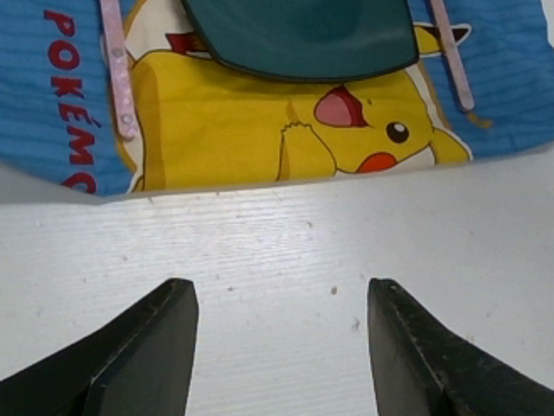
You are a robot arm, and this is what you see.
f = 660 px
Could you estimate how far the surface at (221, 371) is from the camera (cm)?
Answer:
38.6 centimetres
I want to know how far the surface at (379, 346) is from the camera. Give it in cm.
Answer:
12.6 centimetres
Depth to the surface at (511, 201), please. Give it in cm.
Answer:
51.5 centimetres
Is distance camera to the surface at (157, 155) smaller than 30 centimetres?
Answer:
No
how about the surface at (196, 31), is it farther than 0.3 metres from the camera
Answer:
Yes
